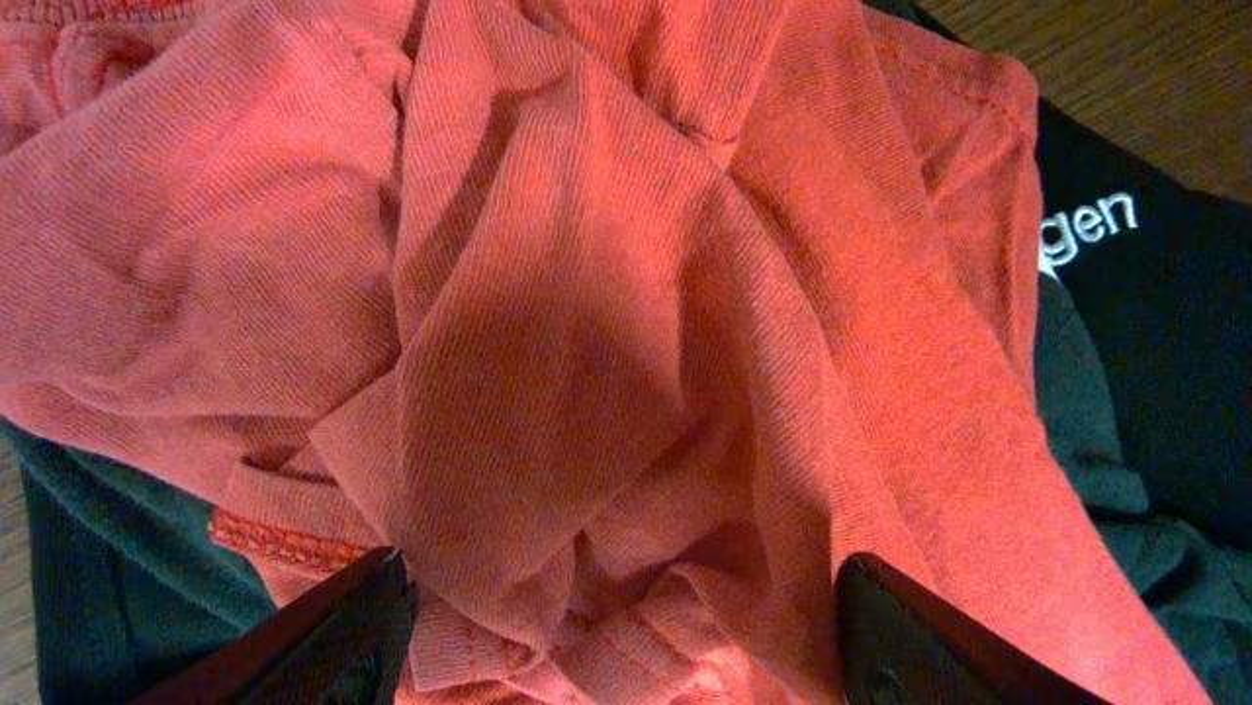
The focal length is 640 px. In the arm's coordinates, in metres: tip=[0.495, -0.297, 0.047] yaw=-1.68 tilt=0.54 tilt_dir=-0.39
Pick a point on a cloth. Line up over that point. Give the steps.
Cloth: at (529, 286)
Where the gripper would land: (610, 570)
Error right in the picture ≈ -0.015 m
Error up in the picture ≈ 0.043 m
Picture right, in the arm's axes = (cos(yaw), sin(yaw)) = (cos(-1.68), sin(-1.68)) = (-0.109, -0.994)
Picture up, in the arm's axes = (-sin(yaw), cos(yaw)) = (0.994, -0.109)
Move = error right × picture right + error up × picture up = -0.015 × (-0.109, -0.994) + 0.043 × (0.994, -0.109) = (0.044, 0.010) m
New position = tip + move = (0.495, -0.297) + (0.044, 0.010) = (0.539, -0.287) m
Length of the move = √(0.044² + 0.010²) = 0.045 m
Lined up before moving (within 0.02 m)? 0.045 ≥ 0.02, so no
